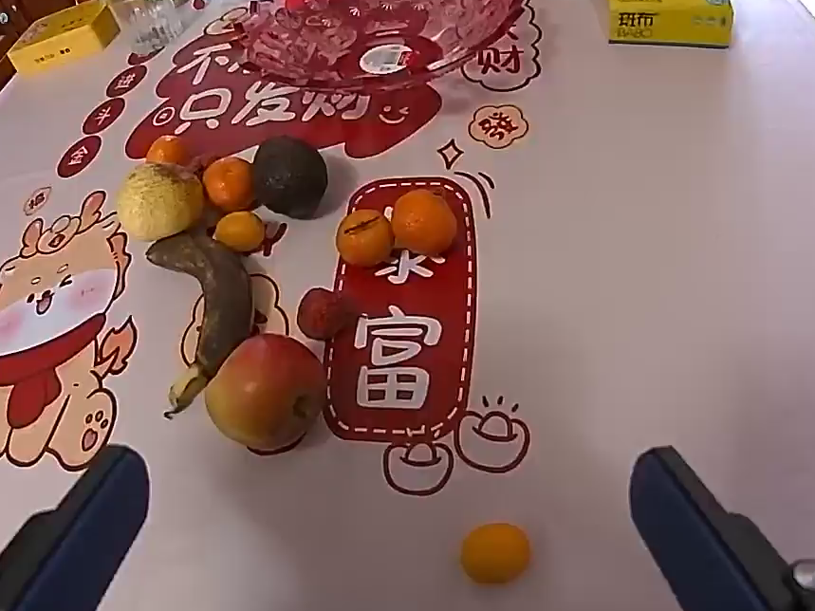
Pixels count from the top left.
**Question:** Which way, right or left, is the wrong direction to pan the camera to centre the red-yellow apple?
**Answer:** right

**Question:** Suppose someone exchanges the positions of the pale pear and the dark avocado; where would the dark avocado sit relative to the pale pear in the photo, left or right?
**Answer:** left

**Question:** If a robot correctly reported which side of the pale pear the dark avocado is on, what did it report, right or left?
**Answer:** right

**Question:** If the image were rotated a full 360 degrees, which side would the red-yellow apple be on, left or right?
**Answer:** left

